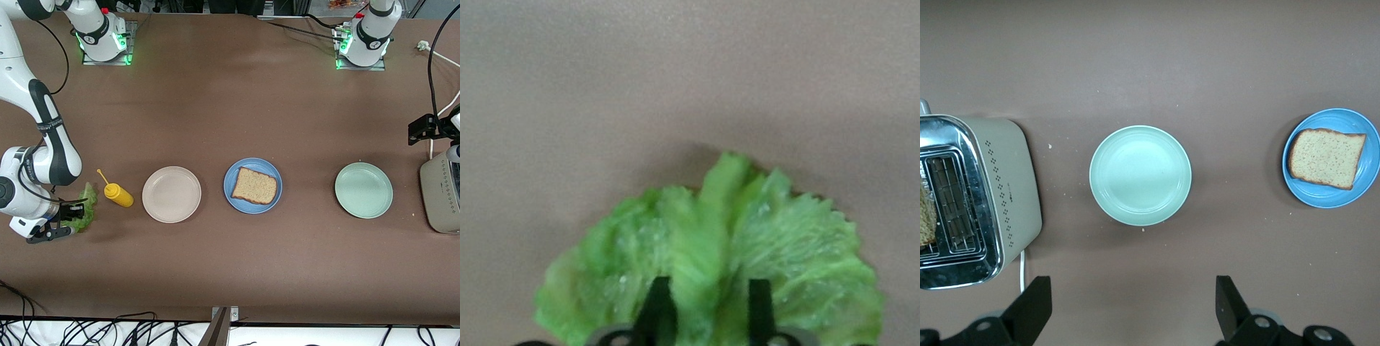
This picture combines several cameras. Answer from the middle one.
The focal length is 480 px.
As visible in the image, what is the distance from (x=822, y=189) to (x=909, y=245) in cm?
3.8

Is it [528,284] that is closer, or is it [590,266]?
[590,266]

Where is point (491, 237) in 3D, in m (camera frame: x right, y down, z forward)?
(-0.069, 0.022, 0.177)

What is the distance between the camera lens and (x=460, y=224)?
177mm

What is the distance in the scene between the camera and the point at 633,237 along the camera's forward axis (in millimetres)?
158

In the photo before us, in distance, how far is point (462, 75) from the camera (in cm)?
16.5

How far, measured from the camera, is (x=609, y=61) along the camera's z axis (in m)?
0.159

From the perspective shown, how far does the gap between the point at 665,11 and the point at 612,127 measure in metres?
0.042

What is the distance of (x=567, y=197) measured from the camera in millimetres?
171

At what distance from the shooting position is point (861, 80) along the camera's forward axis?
5.97 inches

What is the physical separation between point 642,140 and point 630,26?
0.124 ft

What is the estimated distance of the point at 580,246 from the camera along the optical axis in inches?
6.54

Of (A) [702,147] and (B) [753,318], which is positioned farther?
(A) [702,147]

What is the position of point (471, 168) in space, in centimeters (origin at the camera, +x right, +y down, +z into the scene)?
(-7.4, -0.2, 17.2)

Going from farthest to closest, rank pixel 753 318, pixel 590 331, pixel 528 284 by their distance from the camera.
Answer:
pixel 528 284, pixel 590 331, pixel 753 318

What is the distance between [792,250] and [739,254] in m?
0.018

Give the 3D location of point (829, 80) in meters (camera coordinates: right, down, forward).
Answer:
(0.047, -0.031, 0.153)

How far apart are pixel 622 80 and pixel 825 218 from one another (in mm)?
82

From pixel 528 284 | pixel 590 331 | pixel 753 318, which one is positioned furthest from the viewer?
pixel 528 284

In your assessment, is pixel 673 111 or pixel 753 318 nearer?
pixel 753 318

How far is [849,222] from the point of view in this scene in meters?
0.161

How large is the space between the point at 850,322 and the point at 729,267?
4.4cm

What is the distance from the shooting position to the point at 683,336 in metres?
0.150
